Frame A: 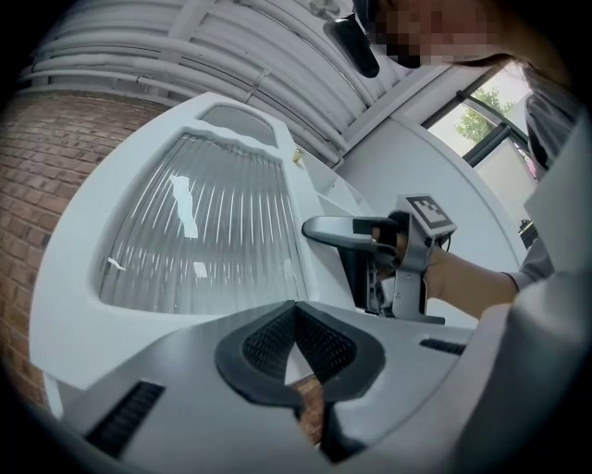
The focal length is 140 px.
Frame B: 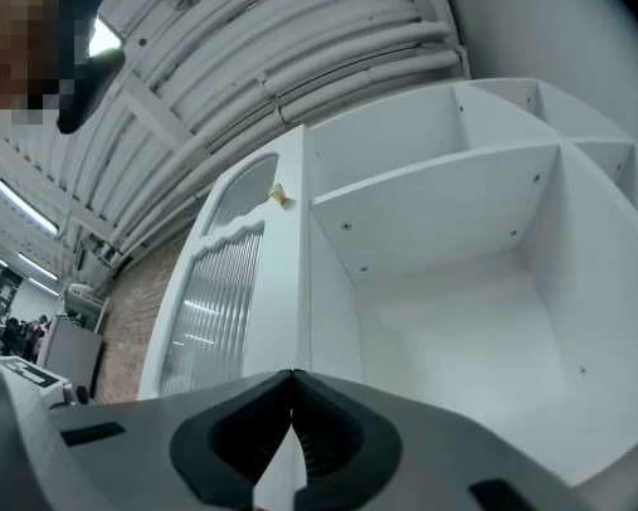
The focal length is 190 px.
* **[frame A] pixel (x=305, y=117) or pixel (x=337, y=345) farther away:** pixel (x=305, y=117)
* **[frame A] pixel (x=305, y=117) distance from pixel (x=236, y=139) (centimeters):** 107.3
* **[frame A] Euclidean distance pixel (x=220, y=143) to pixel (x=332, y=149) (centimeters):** 144.1
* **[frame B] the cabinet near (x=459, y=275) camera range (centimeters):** 35.3
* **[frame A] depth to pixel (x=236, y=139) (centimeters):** 19.4
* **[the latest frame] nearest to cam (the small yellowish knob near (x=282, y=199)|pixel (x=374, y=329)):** small yellowish knob near (x=282, y=199)
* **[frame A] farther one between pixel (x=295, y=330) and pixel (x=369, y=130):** pixel (x=369, y=130)
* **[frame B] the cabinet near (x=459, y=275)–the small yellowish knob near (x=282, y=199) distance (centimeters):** 37.0
